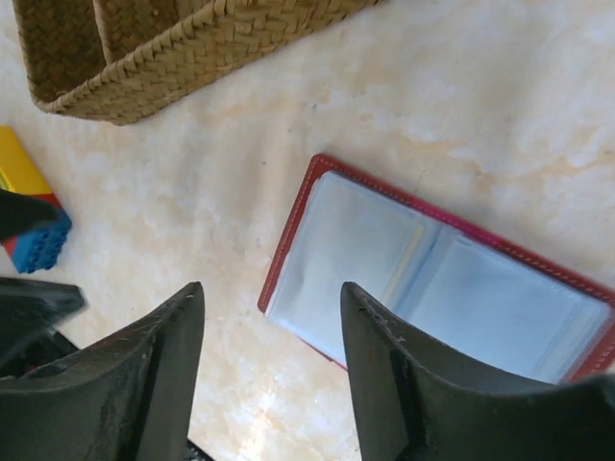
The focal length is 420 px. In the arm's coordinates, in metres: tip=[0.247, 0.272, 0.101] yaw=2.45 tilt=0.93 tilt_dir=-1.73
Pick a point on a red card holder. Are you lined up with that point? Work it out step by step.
Red card holder: pixel (599, 357)
Where the gripper would land if lowered straight down: (359, 260)
Offset right in the image ≈ 0.102 m
Offset up in the image ≈ -0.031 m
Image right, in the arm's axes = (cos(yaw), sin(yaw)) = (cos(2.45), sin(2.45)) = (-0.770, 0.638)
Image up, in the arm's axes = (-sin(yaw), cos(yaw)) = (-0.638, -0.770)
Move = offset right · image right + offset up · image up = 0.102 · (-0.770, 0.638) + (-0.031) · (-0.638, -0.770) = (-0.059, 0.089) m
New position = tip + move = (0.247, 0.272) + (-0.059, 0.089) = (0.188, 0.361) m
Distance to move = √((-0.059)² + 0.089²) = 0.107 m
Lined up (within 0.02 m)? 0.107 ≥ 0.02, so no
